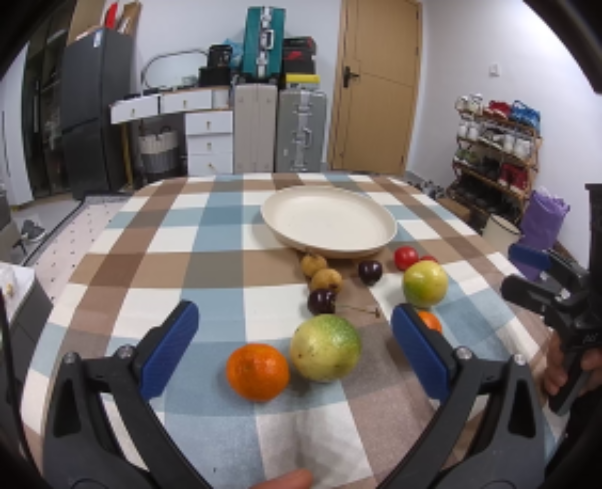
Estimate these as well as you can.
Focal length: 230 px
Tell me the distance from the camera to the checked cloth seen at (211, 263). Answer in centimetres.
In this image, the depth of the checked cloth seen at (211, 263) is roughly 30 cm.
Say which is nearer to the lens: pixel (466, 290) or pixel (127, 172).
Of pixel (466, 290) and pixel (127, 172), the shallower in depth is pixel (466, 290).
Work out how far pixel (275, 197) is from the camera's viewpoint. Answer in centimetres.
In this image, the depth of pixel (275, 197) is roughly 43 cm.
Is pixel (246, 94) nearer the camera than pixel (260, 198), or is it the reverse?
Between pixel (246, 94) and pixel (260, 198), the one more in the foreground is pixel (260, 198).
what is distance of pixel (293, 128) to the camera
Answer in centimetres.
In this image, the depth of pixel (293, 128) is roughly 169 cm.
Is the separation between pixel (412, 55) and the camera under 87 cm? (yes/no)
no
